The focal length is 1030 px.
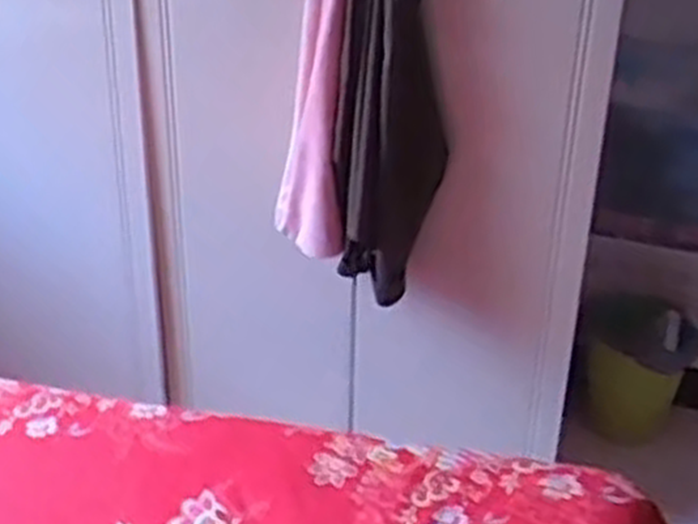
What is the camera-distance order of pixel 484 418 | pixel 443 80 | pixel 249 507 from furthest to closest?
1. pixel 484 418
2. pixel 443 80
3. pixel 249 507

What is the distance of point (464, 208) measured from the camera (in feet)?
5.375

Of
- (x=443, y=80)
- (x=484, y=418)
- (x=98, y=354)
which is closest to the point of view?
(x=443, y=80)

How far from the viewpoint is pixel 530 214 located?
1.612m

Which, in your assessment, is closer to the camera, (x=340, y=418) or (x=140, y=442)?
(x=140, y=442)

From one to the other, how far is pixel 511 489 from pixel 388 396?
0.551 metres

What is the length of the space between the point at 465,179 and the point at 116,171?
629 millimetres

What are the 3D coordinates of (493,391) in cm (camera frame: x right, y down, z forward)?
(25.0, 22.4, 179.7)

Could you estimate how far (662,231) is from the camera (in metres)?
2.155

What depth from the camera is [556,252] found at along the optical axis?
1645 millimetres

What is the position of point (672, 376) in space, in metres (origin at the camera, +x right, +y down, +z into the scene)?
(0.684, 0.242, 2.198)

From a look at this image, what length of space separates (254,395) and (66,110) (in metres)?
0.641

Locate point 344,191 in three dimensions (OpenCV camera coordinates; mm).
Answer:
(-7, -111, 1611)

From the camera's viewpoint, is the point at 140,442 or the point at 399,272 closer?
the point at 140,442

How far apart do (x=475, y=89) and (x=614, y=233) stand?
2.648 ft

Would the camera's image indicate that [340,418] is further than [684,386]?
No

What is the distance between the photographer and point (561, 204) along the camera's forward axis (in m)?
1.583

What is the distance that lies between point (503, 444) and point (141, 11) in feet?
3.255

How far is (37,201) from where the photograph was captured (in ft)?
6.303

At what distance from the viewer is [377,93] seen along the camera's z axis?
156.6 centimetres

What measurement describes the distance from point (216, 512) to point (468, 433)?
0.685 meters

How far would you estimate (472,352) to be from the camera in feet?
5.770

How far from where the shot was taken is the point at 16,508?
1.329 meters
